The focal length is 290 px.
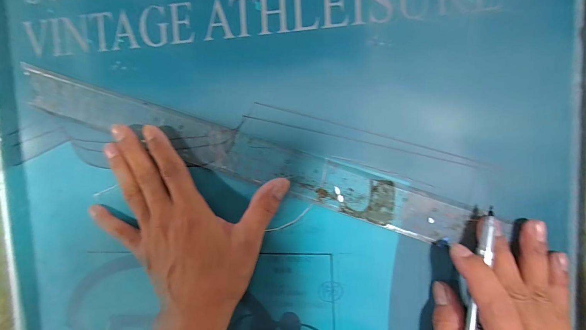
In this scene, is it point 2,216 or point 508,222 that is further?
point 2,216

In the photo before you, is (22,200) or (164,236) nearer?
(164,236)

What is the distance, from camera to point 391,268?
24.0 cm

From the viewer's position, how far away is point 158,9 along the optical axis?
0.254m

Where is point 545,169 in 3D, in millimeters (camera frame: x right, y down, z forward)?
(189, 4, 217)

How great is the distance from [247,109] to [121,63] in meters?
0.123

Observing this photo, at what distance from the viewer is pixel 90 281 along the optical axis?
27.9cm

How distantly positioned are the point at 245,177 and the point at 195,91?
87mm

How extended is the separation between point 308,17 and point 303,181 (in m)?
0.133

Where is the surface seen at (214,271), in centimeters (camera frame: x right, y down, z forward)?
(-6.0, 8.2, 22.1)

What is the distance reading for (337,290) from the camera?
0.247 metres

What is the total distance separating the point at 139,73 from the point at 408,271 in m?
0.289

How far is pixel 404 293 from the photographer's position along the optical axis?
0.239 metres

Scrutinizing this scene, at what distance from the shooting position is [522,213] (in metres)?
0.221

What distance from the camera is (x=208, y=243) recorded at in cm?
22.6

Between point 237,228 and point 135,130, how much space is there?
0.125 metres

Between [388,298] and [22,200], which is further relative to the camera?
[22,200]

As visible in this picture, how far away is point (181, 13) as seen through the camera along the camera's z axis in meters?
0.251

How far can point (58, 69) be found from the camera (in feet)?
0.884

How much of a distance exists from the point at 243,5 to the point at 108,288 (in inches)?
11.32

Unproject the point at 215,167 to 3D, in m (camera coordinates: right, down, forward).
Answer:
(-0.067, 0.002, 0.254)
